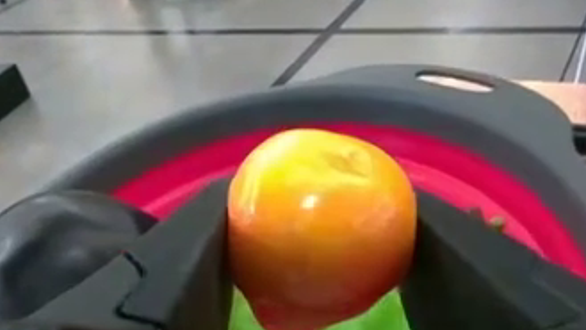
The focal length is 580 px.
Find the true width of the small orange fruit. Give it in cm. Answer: 3.1 cm wide.
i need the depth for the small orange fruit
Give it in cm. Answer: It's roughly 8.6 cm from the lens.
